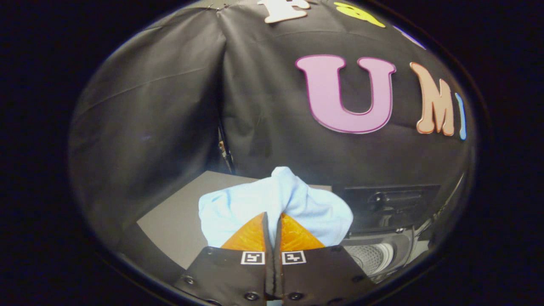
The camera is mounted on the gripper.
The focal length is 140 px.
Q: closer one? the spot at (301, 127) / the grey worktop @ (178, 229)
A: The grey worktop @ (178, 229)
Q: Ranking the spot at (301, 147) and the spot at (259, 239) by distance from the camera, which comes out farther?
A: The spot at (301, 147)
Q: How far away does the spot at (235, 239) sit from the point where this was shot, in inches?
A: 3.3in
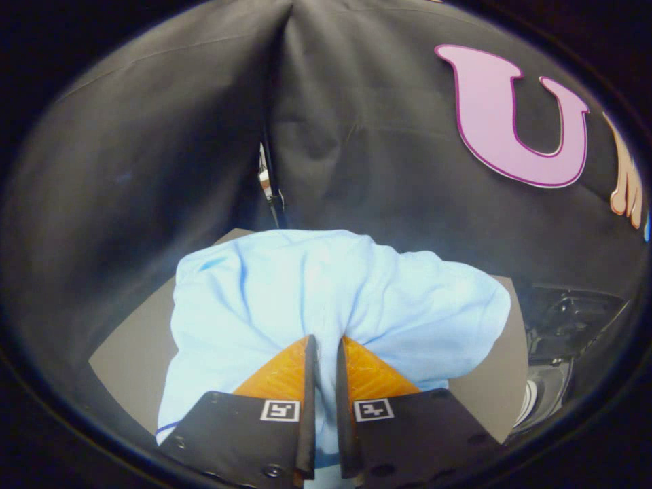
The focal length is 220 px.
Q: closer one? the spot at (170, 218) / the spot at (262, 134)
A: The spot at (170, 218)
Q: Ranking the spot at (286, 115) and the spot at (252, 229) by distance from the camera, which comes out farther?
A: The spot at (252, 229)
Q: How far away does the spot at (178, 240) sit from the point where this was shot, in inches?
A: 10.3in
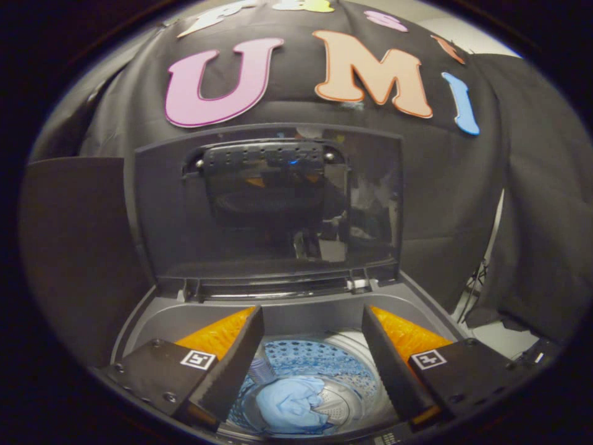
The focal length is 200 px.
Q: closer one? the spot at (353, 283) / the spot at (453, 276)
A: The spot at (353, 283)
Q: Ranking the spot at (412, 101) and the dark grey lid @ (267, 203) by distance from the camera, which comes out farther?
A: The spot at (412, 101)
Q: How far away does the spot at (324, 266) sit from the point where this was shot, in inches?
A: 9.8in
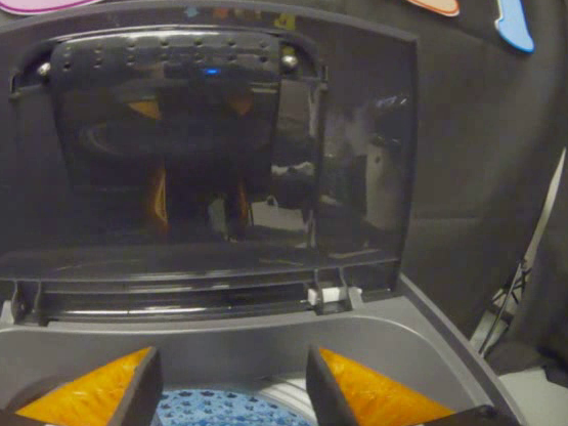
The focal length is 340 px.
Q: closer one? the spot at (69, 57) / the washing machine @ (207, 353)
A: The spot at (69, 57)
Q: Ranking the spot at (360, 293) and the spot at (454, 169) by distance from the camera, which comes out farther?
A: The spot at (454, 169)
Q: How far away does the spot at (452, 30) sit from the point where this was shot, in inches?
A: 14.9in
